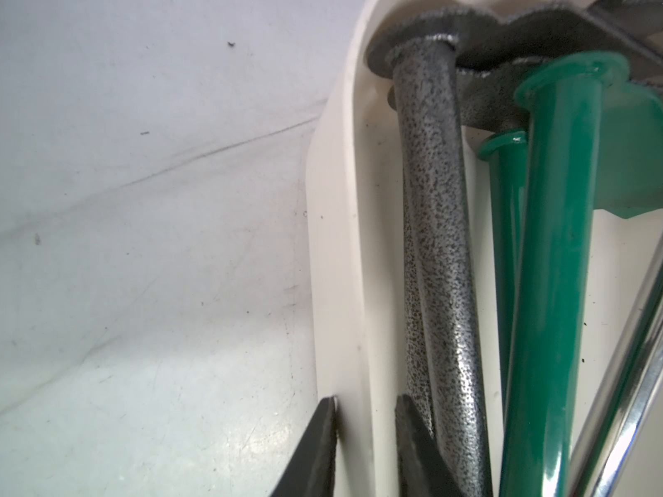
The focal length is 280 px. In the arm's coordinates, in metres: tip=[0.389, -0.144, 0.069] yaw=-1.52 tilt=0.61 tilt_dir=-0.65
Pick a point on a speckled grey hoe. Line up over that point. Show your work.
Speckled grey hoe: pixel (435, 258)
Where the gripper would land: (354, 407)
Offset right in the image ≈ 0.030 m
Offset up in the image ≈ 0.047 m
Image right, in the arm's axes = (cos(yaw), sin(yaw)) = (cos(-1.52), sin(-1.52)) = (0.051, -0.999)
Image up, in the arm's axes = (-sin(yaw), cos(yaw)) = (0.999, 0.051)
Move = offset right · image right + offset up · image up = 0.030 · (0.051, -0.999) + 0.047 · (0.999, 0.051) = (0.048, -0.028) m
New position = tip + move = (0.389, -0.144) + (0.048, -0.028) = (0.437, -0.172) m
Distance to move = √(0.048² + (-0.028)²) = 0.056 m
Lined up before the move (within 0.02 m)? 0.056 ≥ 0.02, so no
